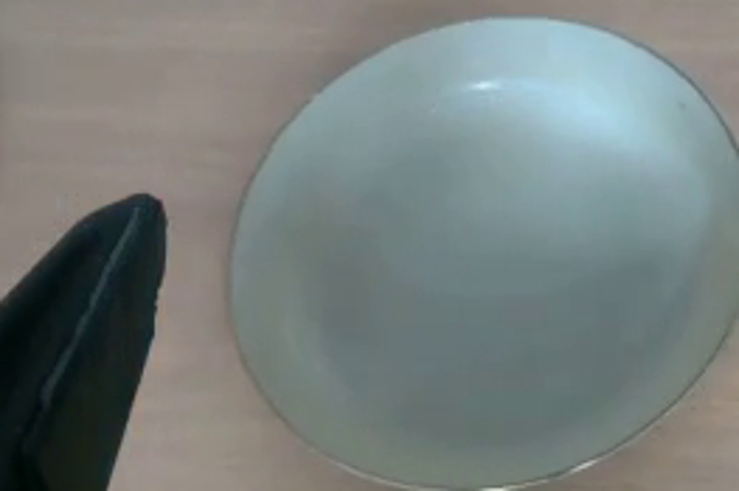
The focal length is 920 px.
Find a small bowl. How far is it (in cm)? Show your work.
Position in the image: (498, 231)
Edges: (304, 439), (676, 68)
Size in pixels = √((676 − 304)² + (439 − 68)²) = 525 px
Real size ≈ 15.0 cm
Distance from the camera = focal length × real size / size in pixels = 920 × 15.0 / 525 = 26.3 cm
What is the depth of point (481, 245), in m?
0.283
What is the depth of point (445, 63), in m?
0.296
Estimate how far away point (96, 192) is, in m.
0.329
